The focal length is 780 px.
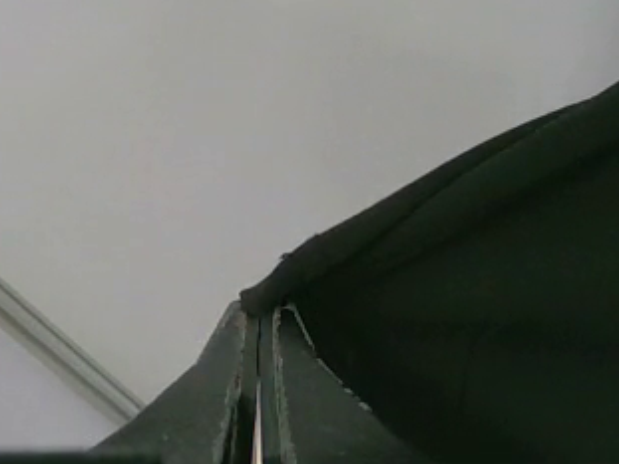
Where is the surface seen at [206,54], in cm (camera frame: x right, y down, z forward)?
(-9.7, -16.6, 72.5)

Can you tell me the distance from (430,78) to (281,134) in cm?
16.7

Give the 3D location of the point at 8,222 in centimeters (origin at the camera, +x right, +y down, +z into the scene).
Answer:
(-29.8, -1.0, 75.8)

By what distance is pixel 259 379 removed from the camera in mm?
106

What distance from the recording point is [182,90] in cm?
73.8

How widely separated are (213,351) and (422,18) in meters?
0.709

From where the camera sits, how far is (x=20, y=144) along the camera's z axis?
717mm

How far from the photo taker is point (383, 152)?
0.852m

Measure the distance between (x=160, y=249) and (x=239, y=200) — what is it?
10.1 centimetres

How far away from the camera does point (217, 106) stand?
75.9 cm

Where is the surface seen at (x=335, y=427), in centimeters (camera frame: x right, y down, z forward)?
(0.3, 2.2, 8.7)

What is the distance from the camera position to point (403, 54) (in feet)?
2.596

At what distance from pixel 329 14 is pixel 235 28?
0.301 feet

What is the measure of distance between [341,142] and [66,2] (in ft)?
1.028

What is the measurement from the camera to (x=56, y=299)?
2.717ft

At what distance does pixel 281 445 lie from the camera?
0.082 metres

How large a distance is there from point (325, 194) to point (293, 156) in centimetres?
6.5

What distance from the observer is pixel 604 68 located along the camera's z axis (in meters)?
0.879
